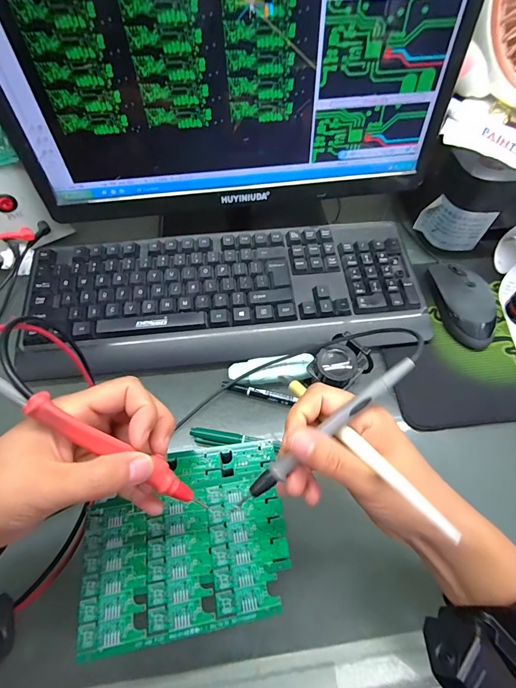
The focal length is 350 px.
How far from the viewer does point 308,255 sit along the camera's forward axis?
0.402 meters

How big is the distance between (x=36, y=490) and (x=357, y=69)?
41.4cm

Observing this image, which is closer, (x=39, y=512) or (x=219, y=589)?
(x=39, y=512)

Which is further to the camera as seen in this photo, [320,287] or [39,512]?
[320,287]

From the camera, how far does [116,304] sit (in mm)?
379

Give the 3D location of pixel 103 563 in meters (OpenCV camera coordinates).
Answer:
(-0.106, 0.149, 0.250)

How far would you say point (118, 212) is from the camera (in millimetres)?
419

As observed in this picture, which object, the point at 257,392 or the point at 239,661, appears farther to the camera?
the point at 257,392

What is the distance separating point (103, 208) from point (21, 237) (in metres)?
0.102

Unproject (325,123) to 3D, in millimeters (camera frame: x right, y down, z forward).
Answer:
(70, -231, 350)

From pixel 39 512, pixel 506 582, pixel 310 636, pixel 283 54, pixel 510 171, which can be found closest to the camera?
pixel 39 512

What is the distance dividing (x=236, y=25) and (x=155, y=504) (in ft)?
1.232

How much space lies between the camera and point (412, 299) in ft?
1.255

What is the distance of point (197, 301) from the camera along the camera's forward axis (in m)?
0.378

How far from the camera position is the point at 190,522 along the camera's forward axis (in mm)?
261

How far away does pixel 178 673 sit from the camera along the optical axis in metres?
0.273

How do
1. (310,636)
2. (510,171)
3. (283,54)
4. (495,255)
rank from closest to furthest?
(310,636)
(283,54)
(510,171)
(495,255)

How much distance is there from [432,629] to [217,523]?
5.80 inches

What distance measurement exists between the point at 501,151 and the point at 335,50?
204 mm

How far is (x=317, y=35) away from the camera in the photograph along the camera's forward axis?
29.1 centimetres

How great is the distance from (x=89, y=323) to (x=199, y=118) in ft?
0.771

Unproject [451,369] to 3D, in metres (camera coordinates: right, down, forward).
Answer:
(0.208, 0.026, 0.374)

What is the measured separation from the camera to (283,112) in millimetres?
337
